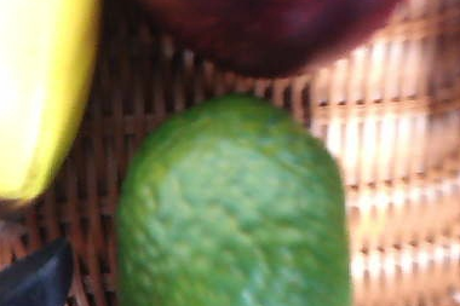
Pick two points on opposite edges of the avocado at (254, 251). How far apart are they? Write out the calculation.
True size ≈ 4.8 cm
Edges: (117, 256), (347, 249)
Size in the image = √((347 - 117)² + (256 - 249)²) = 230 px
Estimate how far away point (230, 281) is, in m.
0.102
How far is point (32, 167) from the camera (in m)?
0.116
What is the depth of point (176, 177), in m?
0.106
